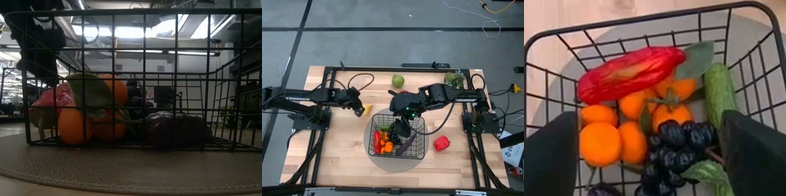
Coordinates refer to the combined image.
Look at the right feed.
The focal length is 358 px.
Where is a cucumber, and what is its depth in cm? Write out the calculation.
Position in the image: (718, 93)
Endpoints: (705, 97), (734, 93)
Size in pixels = √((734 - 705)² + (97 - 93)²) = 29 px
Actual size ≈ 3.1 cm
Depth = focal length · actual size / size in pixels = 358 · 3.1 / 29 = 38.3 cm
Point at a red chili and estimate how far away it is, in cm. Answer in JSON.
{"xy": [630, 74], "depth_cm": 35.5}
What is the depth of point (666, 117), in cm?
37.3
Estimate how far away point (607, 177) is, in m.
0.41
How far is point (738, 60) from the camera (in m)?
0.39
